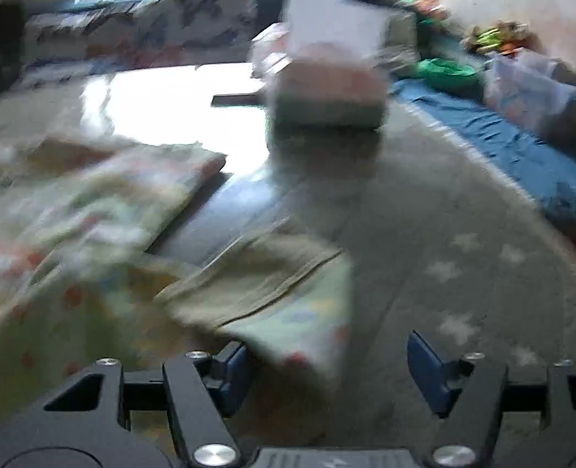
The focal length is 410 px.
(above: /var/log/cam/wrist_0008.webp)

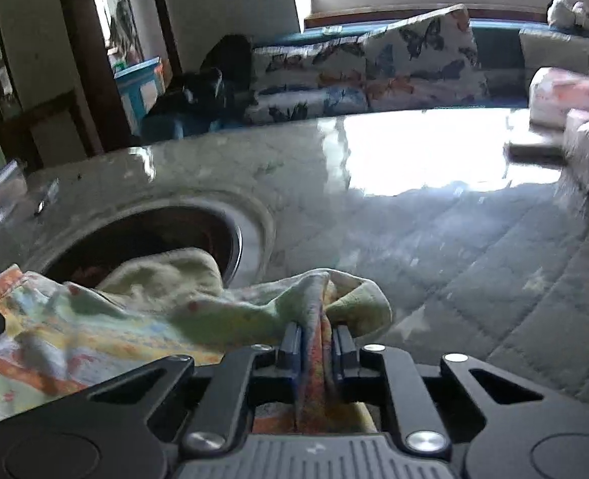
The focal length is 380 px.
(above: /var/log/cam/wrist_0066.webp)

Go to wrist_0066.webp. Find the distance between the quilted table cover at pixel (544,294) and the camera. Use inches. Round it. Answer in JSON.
{"result_in": 8}
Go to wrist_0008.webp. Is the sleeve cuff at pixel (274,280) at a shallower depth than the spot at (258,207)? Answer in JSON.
{"result": true}
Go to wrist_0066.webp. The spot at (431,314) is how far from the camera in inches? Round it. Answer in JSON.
{"result_in": 8}
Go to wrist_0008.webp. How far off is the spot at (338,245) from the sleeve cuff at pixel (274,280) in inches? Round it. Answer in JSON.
{"result_in": 3}
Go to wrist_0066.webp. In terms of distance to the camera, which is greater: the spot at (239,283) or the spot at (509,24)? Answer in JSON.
{"result": "spot at (509,24)"}
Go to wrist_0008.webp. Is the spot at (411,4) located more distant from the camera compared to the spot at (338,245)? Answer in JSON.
{"result": true}
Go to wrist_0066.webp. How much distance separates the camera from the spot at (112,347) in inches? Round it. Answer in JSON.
{"result_in": 7}
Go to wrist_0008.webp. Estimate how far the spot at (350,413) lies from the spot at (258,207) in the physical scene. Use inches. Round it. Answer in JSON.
{"result_in": 6}
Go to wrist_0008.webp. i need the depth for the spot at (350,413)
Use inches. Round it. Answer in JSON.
{"result_in": 6}
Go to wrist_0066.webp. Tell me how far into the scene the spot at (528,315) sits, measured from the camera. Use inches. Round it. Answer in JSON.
{"result_in": 7}
